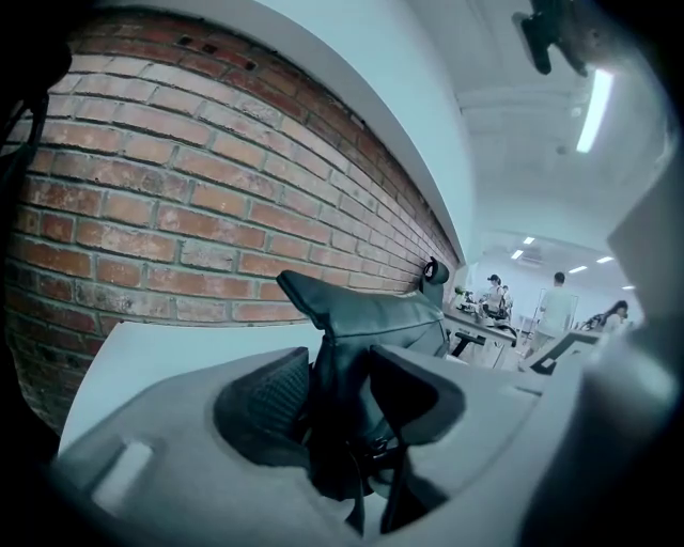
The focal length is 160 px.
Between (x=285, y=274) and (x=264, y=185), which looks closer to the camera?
(x=285, y=274)

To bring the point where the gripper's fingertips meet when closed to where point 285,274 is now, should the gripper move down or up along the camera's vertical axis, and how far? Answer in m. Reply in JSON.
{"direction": "up", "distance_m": 0.051}

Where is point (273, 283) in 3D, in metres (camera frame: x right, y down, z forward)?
(-0.169, 0.032, 0.381)

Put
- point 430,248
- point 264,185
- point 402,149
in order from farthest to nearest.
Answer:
point 430,248
point 402,149
point 264,185

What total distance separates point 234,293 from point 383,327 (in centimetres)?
33.6

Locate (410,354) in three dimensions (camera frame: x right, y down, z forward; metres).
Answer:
(0.038, 0.046, 0.079)

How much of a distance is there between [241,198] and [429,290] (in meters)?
1.042

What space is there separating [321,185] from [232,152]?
0.234m

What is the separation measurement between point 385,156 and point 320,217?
41.0 cm

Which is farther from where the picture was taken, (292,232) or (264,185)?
(292,232)

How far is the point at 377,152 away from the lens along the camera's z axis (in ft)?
1.722

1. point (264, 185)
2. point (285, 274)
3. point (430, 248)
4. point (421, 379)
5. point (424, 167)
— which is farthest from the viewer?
point (430, 248)

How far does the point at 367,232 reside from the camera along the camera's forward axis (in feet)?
1.908

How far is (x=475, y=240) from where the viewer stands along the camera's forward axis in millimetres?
1948

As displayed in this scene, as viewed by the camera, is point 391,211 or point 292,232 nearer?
point 292,232

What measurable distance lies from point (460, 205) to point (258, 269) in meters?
1.356

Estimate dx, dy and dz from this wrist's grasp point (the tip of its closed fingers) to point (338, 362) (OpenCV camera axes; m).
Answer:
(-0.010, 0.003, -0.020)

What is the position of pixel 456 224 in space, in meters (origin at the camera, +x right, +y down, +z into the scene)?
(0.889, -0.354, 1.059)

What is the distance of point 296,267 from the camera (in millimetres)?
418

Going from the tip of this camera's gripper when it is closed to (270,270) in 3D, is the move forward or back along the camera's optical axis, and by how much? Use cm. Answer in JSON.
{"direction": "forward", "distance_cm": 26.1}

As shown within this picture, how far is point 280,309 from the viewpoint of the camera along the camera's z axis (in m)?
0.410

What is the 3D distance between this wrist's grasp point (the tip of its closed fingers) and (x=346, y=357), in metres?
0.016

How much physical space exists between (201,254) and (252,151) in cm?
24.3

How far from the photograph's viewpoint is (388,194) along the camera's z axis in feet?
2.044

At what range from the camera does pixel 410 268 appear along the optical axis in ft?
3.047

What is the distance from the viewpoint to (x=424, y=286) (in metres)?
0.884

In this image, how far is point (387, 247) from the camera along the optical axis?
2.290 ft
